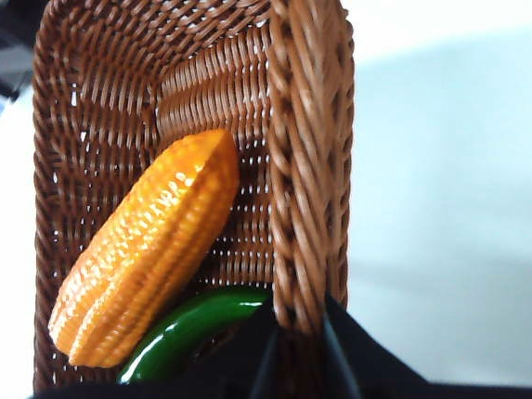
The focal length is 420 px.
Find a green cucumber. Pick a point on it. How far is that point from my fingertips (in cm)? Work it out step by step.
Where the fingertips would meet: at (299, 302), depth ≈ 13.4 cm
Green cucumber: at (186, 335), depth ≈ 17.8 cm
Ahead = object depth - fingertip depth = 17.8 - 13.4 = 4.4 cm
Right of the fingertips ≈ -4.8 cm
Down from the fingertips ≈ 2.2 cm
Total distance = √(ahead² + right² + down²) = √(4.4² + (-4.8)² + 2.2²) = 6.9 cm
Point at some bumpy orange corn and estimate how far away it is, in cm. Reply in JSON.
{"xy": [149, 245], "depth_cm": 17.0}
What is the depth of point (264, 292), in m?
0.173
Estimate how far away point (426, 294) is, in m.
0.269
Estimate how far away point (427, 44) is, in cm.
33.6
